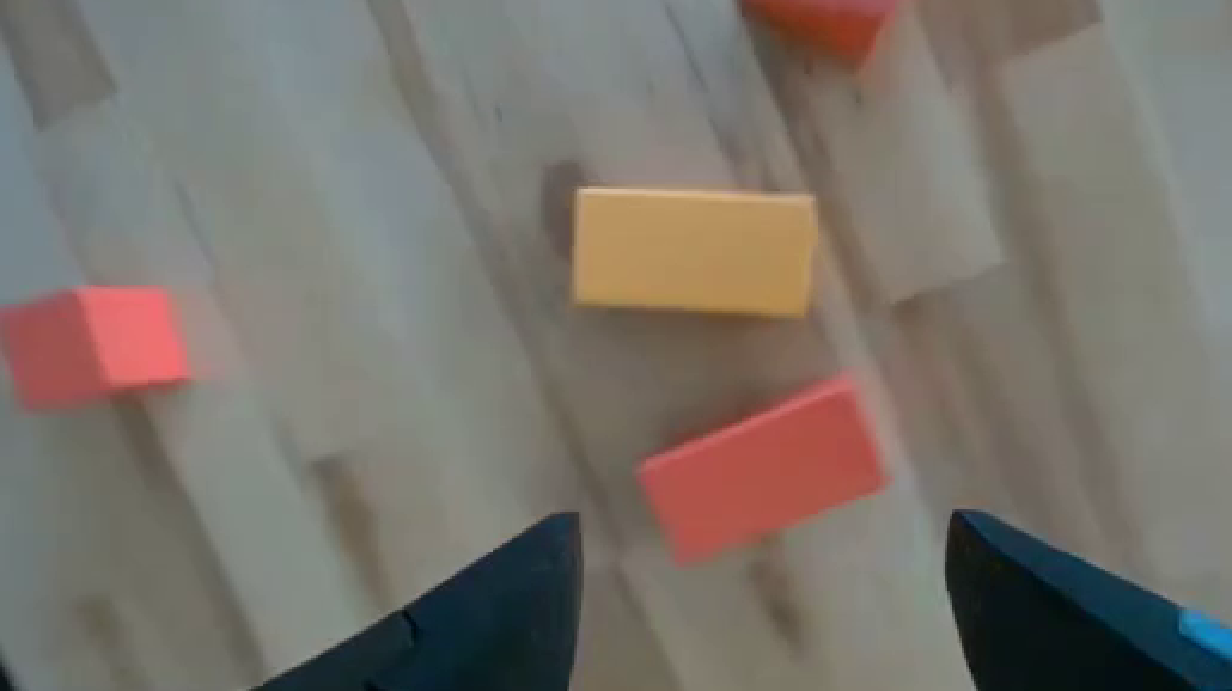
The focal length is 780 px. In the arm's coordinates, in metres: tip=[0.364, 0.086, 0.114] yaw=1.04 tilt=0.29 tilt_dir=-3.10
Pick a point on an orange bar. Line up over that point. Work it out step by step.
Orange bar: at (697, 247)
Where the gripper would land: (797, 440)
Gap right in the image ≈ -0.026 m
Gap up in the image ≈ 0.048 m
Image right, in the arm's axes = (cos(yaw), sin(yaw)) = (cos(1.04), sin(1.04)) = (0.506, 0.862)
Image up, in the arm's axes = (-sin(yaw), cos(yaw)) = (-0.862, 0.506)
Move = gap right * image right + gap up * image up = -0.026 * (0.506, 0.862) + 0.048 * (-0.862, 0.506) = (-0.055, 0.002) m
Target = tip + move = (0.364, 0.086) + (-0.055, 0.002) = (0.309, 0.088) m
Length of the move = sqrt((-0.055)^2 + 0.002^2) = 0.055 m
Already lined up (within 0.02 m)? 0.055 >= 0.02, so no
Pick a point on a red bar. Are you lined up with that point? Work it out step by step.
Red bar: at (761, 467)
Where the gripper would land: (797, 440)
Gap right in the image ≈ -0.009 m
Gap up in the image ≈ -0.006 m
Image right, in the arm's axes = (cos(yaw), sin(yaw)) = (cos(1.04), sin(1.04)) = (0.506, 0.862)
Image up, in the arm's axes = (-sin(yaw), cos(yaw)) = (-0.862, 0.506)
Move = gap right * image right + gap up * image up = -0.009 * (0.506, 0.862) + (-0.006) * (-0.862, 0.506) = (0.001, -0.011) m
Target = tip + move = (0.364, 0.086) + (0.001, -0.011) = (0.365, 0.075) m
Length of the move = sqrt(0.001^2 + (-0.011)^2) = 0.011 m
Lined up (within 0.02 m)? 0.011 < 0.02, so yes
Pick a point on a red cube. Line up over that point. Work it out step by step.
Red cube: at (87, 345)
Where the gripper would land: (797, 440)
Gap right in the image ≈ -0.195 m
Gap up in the image ≈ 0.024 m
Image right, in the arm's axes = (cos(yaw), sin(yaw)) = (cos(1.04), sin(1.04)) = (0.506, 0.862)
Image up, in the arm's axes = (-sin(yaw), cos(yaw)) = (-0.862, 0.506)
Move = gap right * image right + gap up * image up = -0.195 * (0.506, 0.862) + 0.024 * (-0.862, 0.506) = (-0.119, -0.156) m
Target = tip + move = (0.364, 0.086) + (-0.119, -0.156) = (0.245, -0.070) m
Length of the move = sqrt((-0.119)^2 + (-0.156)^2) = 0.196 m
Already lined up (within 0.02 m)? 0.196 >= 0.02, so no
